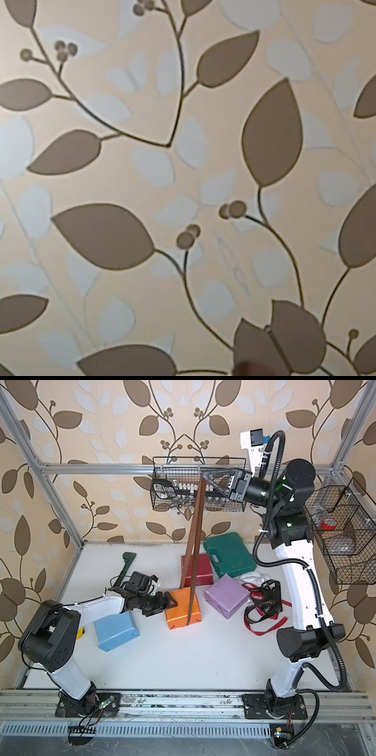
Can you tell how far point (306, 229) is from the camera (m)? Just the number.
0.841
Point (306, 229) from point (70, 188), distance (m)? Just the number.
0.375
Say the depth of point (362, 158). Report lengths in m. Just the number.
0.807
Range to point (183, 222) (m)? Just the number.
0.844
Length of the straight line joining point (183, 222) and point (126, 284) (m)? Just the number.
0.133
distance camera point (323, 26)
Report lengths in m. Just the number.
0.752
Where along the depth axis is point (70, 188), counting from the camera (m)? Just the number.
0.833
